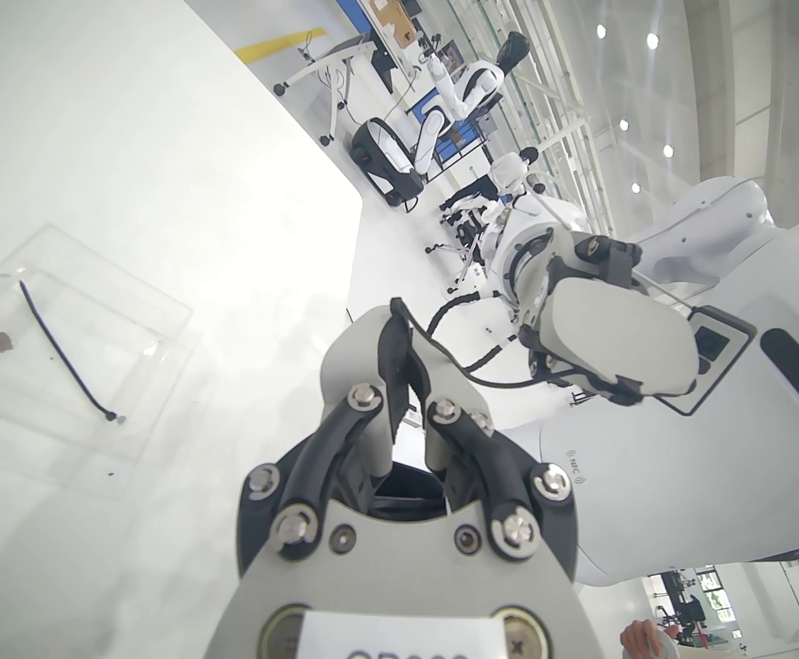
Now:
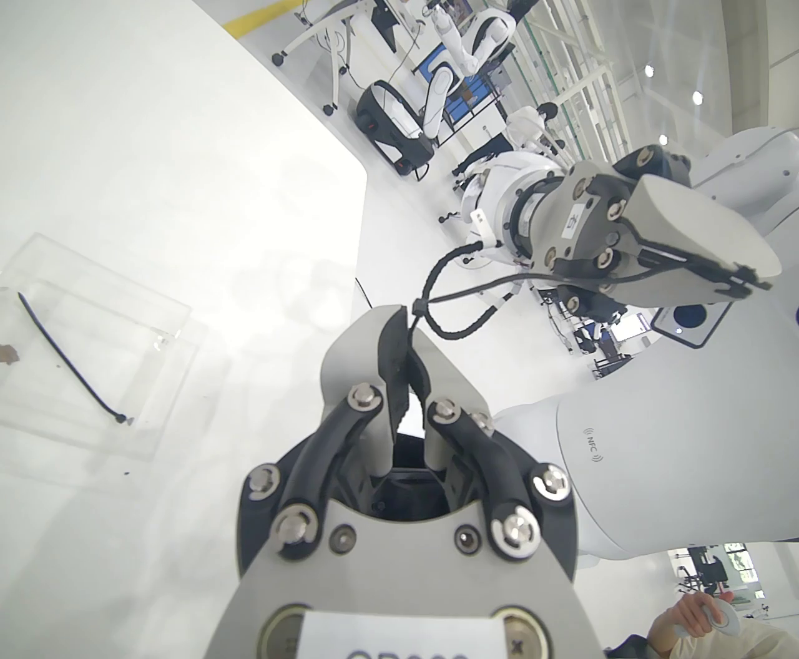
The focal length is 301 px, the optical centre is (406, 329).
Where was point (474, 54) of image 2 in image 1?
[464, 101]
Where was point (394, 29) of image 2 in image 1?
[391, 72]
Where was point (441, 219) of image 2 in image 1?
[427, 250]
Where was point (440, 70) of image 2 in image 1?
[432, 113]
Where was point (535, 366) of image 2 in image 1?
[514, 397]
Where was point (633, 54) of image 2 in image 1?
[610, 109]
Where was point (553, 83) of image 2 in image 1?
[535, 132]
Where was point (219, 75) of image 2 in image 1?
[230, 97]
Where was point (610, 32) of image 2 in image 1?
[589, 88]
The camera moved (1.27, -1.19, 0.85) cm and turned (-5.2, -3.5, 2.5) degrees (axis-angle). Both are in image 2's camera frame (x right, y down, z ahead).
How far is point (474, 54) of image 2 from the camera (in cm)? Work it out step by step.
In image 1: (464, 101)
Lens distortion: too large to triangulate
Depth by eye ~ 202.8 cm
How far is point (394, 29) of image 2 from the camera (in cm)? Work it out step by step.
In image 1: (391, 72)
Lens distortion: too large to triangulate
Depth by eye ~ 187.3 cm
